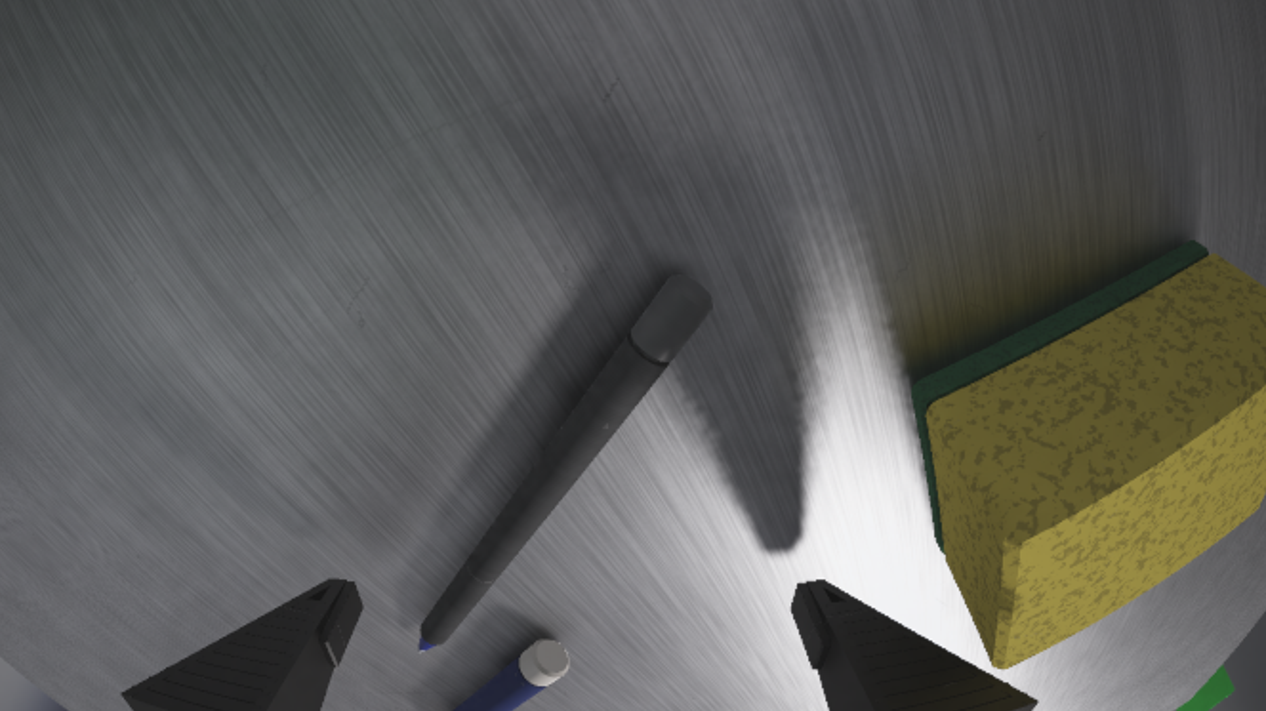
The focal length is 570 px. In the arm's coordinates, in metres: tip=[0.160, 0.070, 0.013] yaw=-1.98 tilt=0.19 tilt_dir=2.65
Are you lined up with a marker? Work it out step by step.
Marker: pixel (506, 692)
Going straight down, the gripper lands at: (574, 577)
Error right in the picture ≈ -0.020 m
Error up in the picture ≈ -0.044 m
Picture right, in the arm's axes = (cos(yaw), sin(yaw)) = (cos(-1.98), sin(-1.98)) = (-0.398, -0.917)
Picture up, in the arm's axes = (-sin(yaw), cos(yaw)) = (0.917, -0.398)
Move = error right × picture right + error up × picture up = -0.020 × (-0.398, -0.917) + (-0.044) × (0.917, -0.398) = (-0.032, 0.036) m
Goal = tip + move = (0.160, 0.070) + (-0.032, 0.036) = (0.128, 0.106) m
Distance to move = √((-0.032)² + 0.036²) = 0.048 m
Lined up (within 0.02 m)? 0.048 ≥ 0.02, so no
